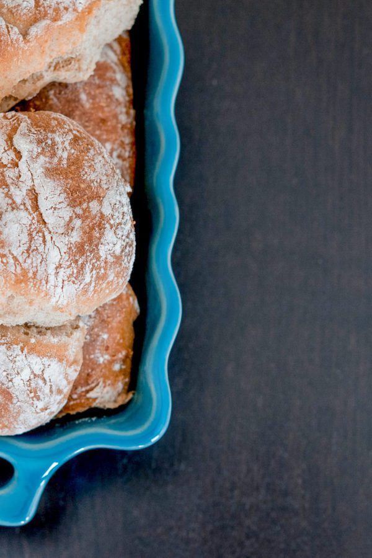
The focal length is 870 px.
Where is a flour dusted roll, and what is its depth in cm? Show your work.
Position in the image: (100, 103)
Edge pixels: (90, 77), (132, 185)
Span in the image = √((132 − 90)² + (185 − 77)²) = 116 px
Real span ≈ 5.2 cm
Depth = focal length × real span / span in the image = 870 × 5.2 / 116 = 39.0 cm
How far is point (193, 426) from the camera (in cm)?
43.0
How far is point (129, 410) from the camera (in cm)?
39.5
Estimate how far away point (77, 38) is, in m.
0.357
